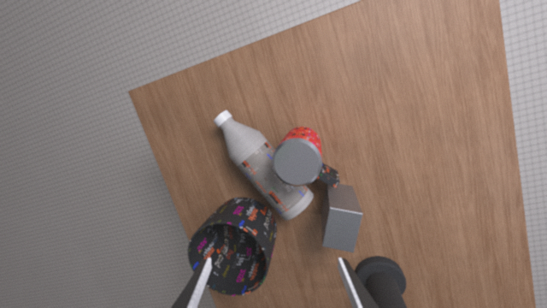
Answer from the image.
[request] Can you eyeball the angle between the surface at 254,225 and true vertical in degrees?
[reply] 1
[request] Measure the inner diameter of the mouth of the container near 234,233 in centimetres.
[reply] 13
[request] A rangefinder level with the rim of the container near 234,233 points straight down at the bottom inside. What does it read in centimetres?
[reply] 10
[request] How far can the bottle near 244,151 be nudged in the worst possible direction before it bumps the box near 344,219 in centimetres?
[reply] 2
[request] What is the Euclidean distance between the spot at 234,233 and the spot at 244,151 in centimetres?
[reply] 21
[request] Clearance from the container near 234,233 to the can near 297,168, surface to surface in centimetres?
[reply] 10
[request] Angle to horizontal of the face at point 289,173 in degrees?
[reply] 0
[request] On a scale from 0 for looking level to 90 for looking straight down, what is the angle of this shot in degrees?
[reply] 73
